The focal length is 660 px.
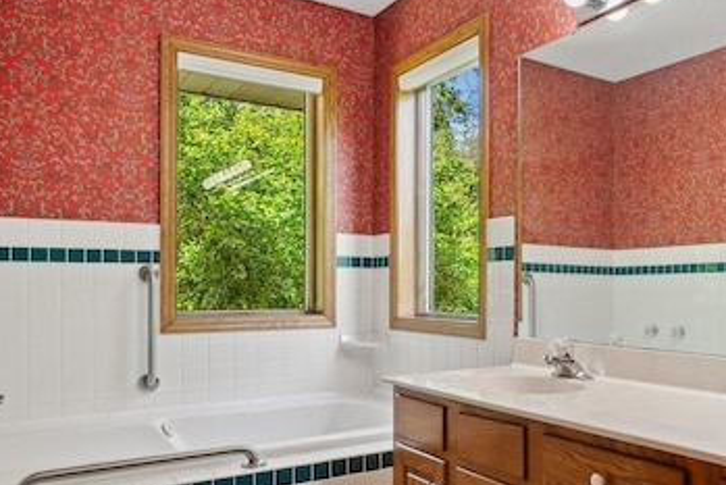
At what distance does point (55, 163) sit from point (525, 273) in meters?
1.99

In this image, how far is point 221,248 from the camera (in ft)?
11.3

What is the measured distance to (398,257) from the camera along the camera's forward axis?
331 centimetres

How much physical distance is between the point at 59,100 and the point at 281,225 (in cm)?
110

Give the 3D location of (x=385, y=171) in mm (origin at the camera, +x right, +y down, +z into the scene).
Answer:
(138, -362, 3505)

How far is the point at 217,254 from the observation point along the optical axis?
3437 millimetres

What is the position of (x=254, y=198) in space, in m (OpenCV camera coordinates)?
(-0.52, -0.21, 3.53)

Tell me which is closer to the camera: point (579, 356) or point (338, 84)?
point (579, 356)

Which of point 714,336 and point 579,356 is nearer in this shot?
point 714,336

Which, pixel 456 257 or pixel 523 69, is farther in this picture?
pixel 456 257

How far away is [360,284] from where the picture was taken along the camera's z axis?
3.56m

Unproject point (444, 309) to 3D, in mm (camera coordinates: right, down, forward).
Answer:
(409, 331, 3212)

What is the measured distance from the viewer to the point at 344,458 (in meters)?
2.34

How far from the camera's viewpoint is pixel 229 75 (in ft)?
11.1

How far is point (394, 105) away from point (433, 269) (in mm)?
857

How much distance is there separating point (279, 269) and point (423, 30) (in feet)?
4.59

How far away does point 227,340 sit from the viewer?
10.7 ft

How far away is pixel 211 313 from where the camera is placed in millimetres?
3372

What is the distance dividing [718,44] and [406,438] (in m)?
1.52

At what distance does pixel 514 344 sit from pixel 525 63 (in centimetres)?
107

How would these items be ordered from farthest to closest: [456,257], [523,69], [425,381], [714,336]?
[456,257]
[523,69]
[425,381]
[714,336]

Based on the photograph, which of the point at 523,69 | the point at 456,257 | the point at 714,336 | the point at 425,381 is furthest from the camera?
the point at 456,257

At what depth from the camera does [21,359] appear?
291 centimetres
